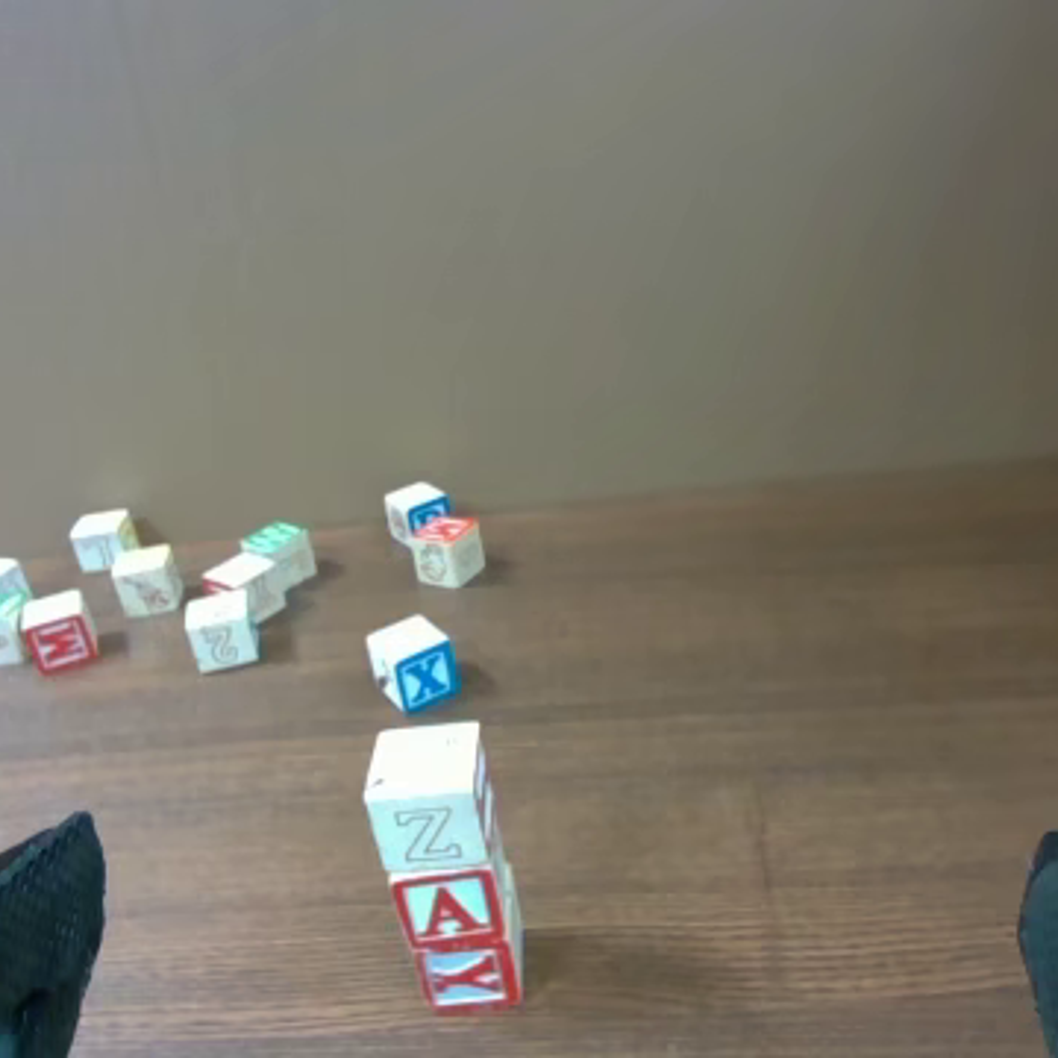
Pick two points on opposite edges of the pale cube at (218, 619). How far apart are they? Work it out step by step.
Real size ≈ 3.8 cm
Edge pixels: (211, 594), (231, 665)
Size in the image = √((231 − 211)² + (665 − 594)²) = 74 px
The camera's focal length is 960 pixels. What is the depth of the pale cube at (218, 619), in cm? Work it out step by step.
Distance from the camera = focal length × real size / size in the image = 960 × 3.8 / 74 = 49.3 cm
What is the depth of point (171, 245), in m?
0.570
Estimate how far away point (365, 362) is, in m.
0.603
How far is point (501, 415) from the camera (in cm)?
61.8
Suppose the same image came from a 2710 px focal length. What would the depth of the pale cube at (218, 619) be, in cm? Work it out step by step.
Distance from the camera = focal length × real size / size in the image = 2710 × 3.8 / 74 = 139.2 cm
